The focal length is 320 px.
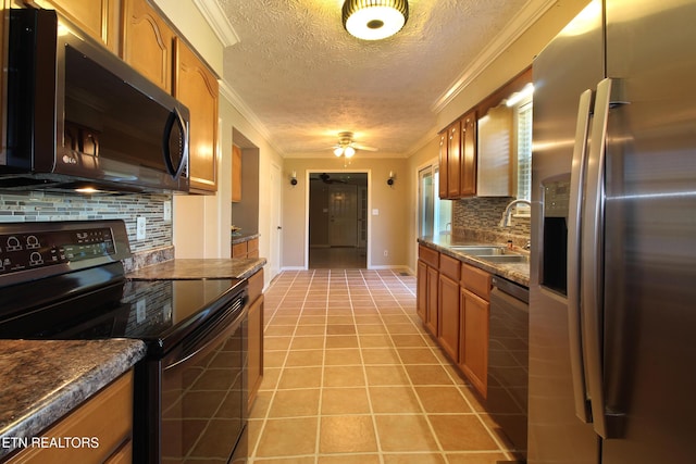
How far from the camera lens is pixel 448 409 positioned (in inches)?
74.0

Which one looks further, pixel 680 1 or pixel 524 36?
pixel 524 36

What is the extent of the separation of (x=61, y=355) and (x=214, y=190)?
1.39 m

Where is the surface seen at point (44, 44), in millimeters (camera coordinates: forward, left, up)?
(734, 699, 433)

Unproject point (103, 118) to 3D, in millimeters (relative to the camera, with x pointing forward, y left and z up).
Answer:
(925, 707, 327)

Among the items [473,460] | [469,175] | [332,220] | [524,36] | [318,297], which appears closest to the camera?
[473,460]

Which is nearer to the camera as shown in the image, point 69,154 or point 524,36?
point 69,154

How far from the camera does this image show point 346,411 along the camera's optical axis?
6.07ft

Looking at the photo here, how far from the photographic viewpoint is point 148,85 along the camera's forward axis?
1.11 metres

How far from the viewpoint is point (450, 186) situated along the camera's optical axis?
315 cm

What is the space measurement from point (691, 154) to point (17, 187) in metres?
1.74

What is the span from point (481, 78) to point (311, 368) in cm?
258

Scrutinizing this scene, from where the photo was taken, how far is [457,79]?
279 centimetres

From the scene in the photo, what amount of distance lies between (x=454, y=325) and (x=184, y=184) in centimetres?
191

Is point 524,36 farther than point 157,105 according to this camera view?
Yes

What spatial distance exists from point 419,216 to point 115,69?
5.15 metres

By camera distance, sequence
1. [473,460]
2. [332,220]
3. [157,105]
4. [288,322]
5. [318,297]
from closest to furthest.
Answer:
1. [157,105]
2. [473,460]
3. [288,322]
4. [318,297]
5. [332,220]

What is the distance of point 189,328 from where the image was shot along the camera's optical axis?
0.88 metres

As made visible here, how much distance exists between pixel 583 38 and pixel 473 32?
4.71 feet

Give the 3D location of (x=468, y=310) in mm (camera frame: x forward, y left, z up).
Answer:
(2023, -761, -496)

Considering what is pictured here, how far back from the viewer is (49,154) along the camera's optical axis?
74 cm

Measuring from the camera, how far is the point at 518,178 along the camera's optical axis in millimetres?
2660

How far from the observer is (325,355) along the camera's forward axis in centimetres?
255
